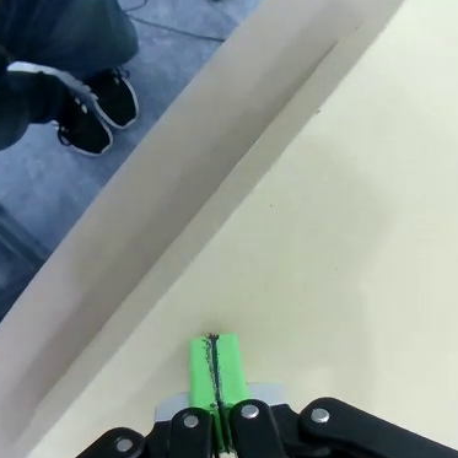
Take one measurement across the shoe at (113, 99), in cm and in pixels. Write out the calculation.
Real size: about 11.0 cm
Edge pixels: (94, 109), (132, 90)
Size in pixels = sqrt((132 - 94)^2 + (109 - 90)^2) = 42 px
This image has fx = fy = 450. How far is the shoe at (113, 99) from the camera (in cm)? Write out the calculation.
Depth = focal length * real size / size in pixels = 450 * 11.0 / 42 = 117.9 cm
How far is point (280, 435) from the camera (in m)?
0.098
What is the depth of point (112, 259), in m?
0.274
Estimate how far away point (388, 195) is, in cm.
14.9
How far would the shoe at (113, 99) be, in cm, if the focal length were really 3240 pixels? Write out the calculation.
Depth = focal length * real size / size in pixels = 3240 * 11.0 / 42 = 848.6 cm
